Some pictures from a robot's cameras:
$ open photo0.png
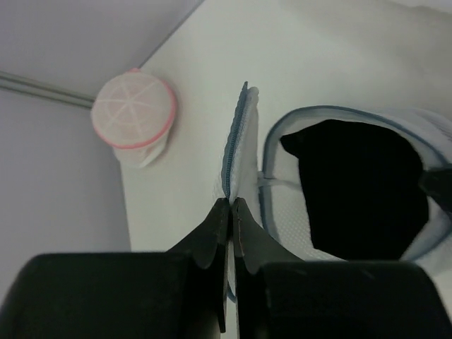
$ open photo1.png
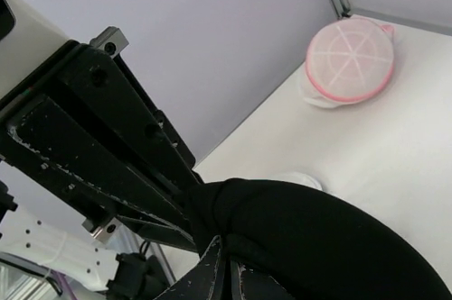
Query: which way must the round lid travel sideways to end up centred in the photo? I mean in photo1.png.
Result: left
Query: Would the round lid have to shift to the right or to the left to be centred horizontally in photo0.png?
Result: right
